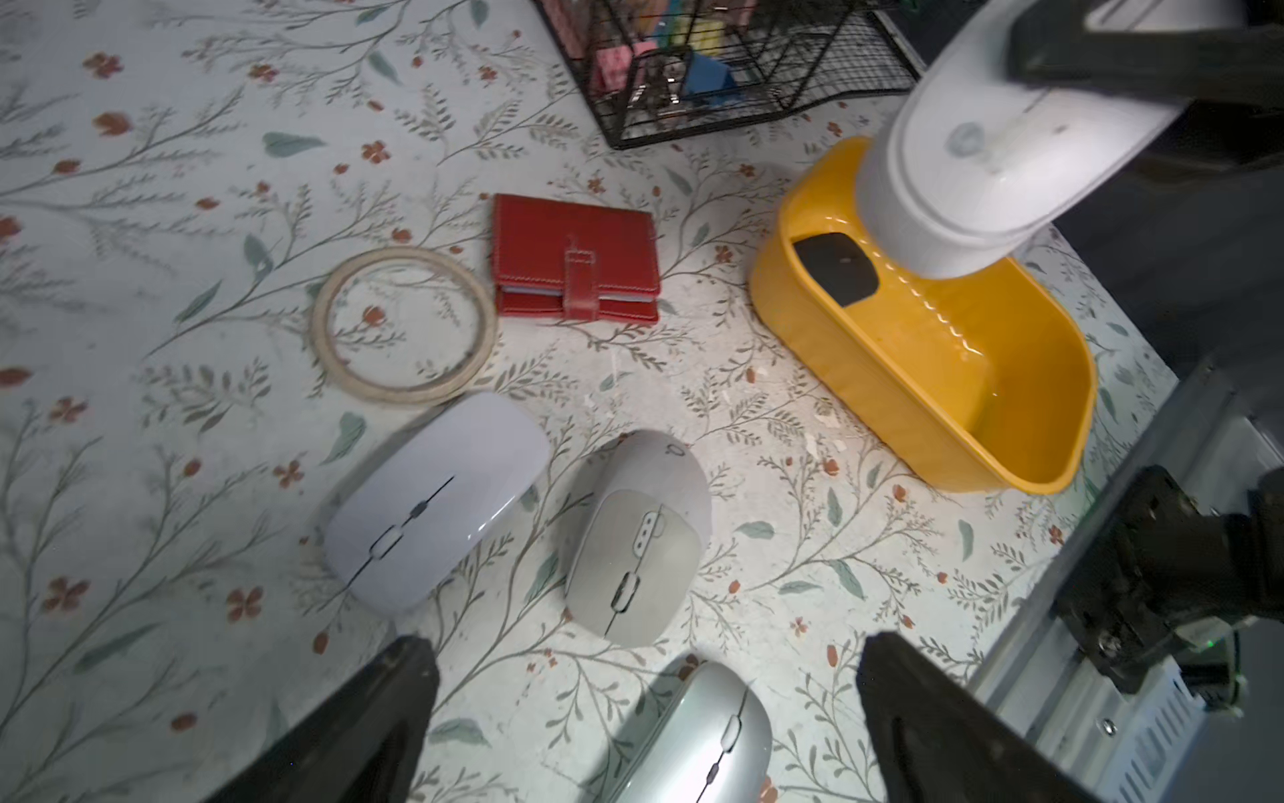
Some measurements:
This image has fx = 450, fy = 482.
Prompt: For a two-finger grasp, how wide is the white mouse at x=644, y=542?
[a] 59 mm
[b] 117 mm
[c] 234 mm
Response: a

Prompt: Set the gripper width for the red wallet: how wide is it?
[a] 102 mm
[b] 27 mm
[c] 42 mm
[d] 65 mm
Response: a

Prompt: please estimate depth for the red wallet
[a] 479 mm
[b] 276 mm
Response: b

